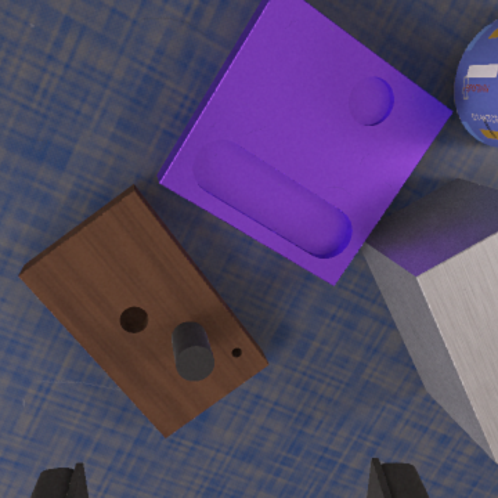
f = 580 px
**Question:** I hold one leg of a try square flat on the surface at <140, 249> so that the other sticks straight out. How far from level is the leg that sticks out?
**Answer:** 90°.

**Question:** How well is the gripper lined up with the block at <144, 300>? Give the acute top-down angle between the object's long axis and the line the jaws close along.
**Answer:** 56°.

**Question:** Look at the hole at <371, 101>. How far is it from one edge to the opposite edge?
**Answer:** 2.5 cm.

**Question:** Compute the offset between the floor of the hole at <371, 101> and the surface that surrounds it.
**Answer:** 0.5 cm.

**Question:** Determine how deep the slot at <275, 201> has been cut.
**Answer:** 0.8 cm.

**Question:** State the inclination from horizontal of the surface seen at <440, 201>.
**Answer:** 90°.

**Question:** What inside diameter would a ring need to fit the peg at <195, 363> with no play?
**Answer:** 2.0 cm.

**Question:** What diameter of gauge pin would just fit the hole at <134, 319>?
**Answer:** 1.6 cm.

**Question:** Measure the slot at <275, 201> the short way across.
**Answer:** 2.9 cm.

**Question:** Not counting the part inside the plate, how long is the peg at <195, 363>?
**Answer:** 3.2 cm.

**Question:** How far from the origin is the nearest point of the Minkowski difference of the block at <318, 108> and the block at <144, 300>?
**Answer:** 1.3 cm.

